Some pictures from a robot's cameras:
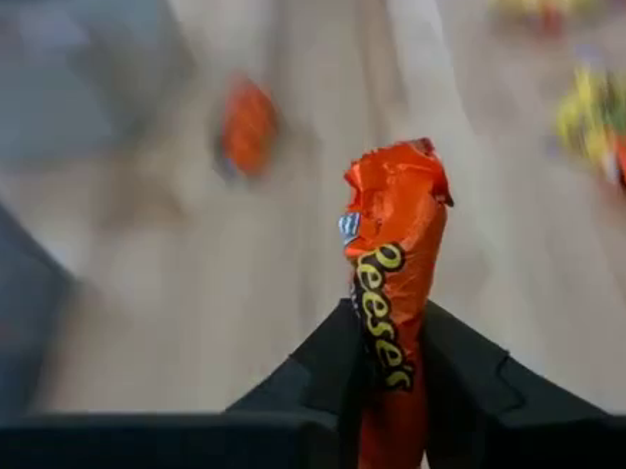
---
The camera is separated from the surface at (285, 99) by 12.2 inches.
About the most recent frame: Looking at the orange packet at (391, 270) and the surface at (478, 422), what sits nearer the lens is the surface at (478, 422).
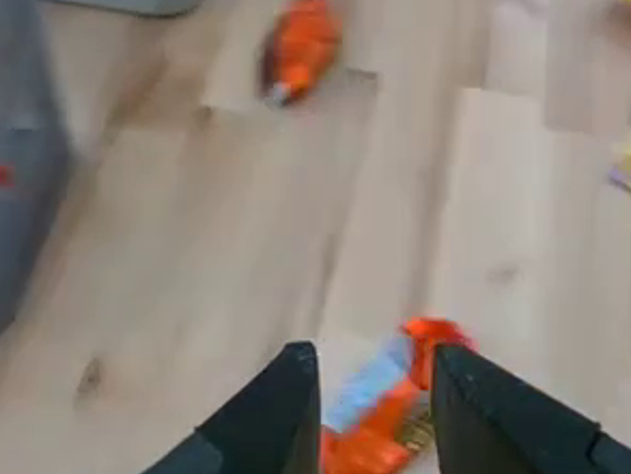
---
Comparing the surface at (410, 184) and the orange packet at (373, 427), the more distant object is the surface at (410, 184).
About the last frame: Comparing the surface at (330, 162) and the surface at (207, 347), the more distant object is the surface at (330, 162).
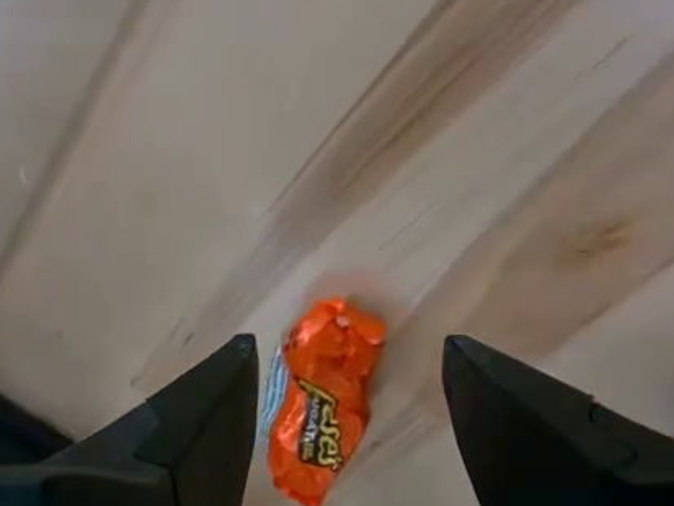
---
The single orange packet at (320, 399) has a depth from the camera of 5.8 inches.
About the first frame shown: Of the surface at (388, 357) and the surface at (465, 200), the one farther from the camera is the surface at (465, 200).
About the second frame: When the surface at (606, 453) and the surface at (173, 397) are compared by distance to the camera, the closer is the surface at (606, 453).
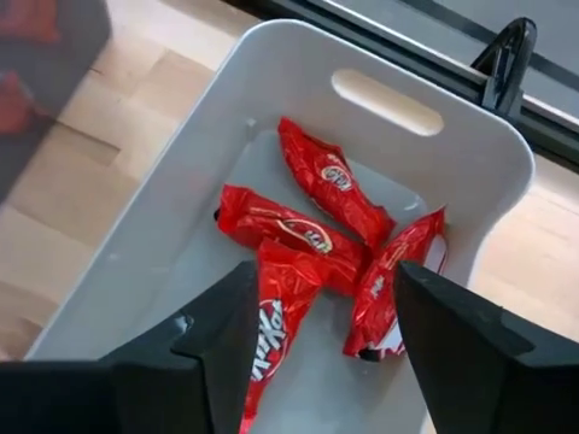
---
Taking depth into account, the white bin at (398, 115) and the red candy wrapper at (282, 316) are 4.6 inches apart.
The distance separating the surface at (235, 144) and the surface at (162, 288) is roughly 3.4 inches.
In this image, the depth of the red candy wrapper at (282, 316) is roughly 7.4 inches.
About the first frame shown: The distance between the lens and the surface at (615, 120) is 8.6 inches.
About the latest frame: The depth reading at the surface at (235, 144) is 8.6 inches.
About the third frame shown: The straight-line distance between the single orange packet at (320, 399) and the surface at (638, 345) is 3.5 inches.
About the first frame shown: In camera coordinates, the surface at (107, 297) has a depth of 9.7 inches.
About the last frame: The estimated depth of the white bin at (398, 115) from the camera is 7.8 inches.
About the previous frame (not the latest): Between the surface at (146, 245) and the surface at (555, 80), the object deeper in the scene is the surface at (146, 245).
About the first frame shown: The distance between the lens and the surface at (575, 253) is 7.7 inches.
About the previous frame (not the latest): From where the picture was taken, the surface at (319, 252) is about 5.9 inches away.
